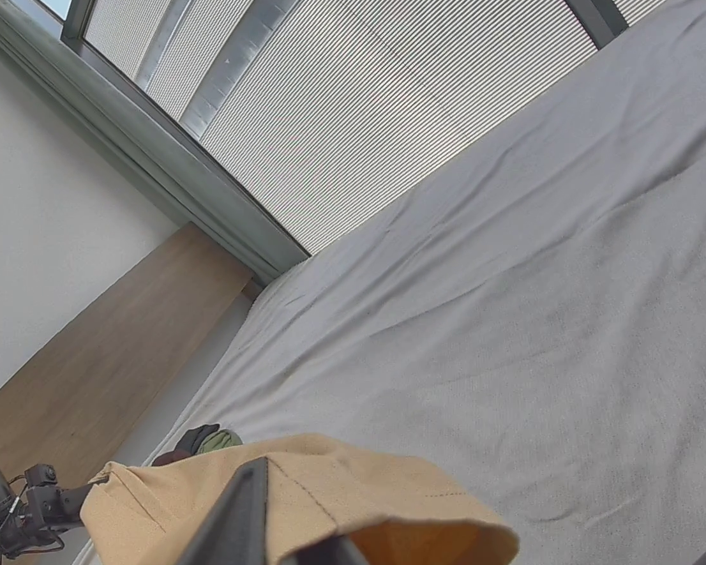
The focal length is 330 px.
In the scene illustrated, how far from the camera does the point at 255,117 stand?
46.26 inches

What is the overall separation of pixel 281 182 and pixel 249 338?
65.8cm

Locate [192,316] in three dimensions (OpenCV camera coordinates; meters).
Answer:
(-0.607, 0.132, 1.161)

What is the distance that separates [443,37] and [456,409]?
1.075 meters

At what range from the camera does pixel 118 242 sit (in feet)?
3.694

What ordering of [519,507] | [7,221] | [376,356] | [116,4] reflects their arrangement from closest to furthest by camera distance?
[519,507], [376,356], [7,221], [116,4]

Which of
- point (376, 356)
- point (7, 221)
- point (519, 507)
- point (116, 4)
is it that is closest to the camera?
point (519, 507)

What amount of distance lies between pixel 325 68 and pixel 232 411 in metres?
1.102

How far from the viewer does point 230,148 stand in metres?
1.267

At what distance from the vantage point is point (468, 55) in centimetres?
93.2

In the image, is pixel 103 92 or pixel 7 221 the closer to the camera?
pixel 7 221

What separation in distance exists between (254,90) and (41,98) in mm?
1165

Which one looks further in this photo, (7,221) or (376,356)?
(7,221)

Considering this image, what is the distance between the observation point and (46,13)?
36.22 inches

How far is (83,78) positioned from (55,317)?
40.84 inches

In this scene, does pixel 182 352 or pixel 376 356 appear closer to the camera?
pixel 376 356

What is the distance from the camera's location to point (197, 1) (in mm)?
918

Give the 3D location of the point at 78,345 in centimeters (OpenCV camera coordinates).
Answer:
(-85.0, 20.5, 80.1)

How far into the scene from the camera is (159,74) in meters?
1.120

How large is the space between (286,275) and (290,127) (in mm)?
607

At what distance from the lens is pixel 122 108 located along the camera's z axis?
1049mm

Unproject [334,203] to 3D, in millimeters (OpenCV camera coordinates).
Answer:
(-66, -315, 1322)

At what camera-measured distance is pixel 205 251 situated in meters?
1.352
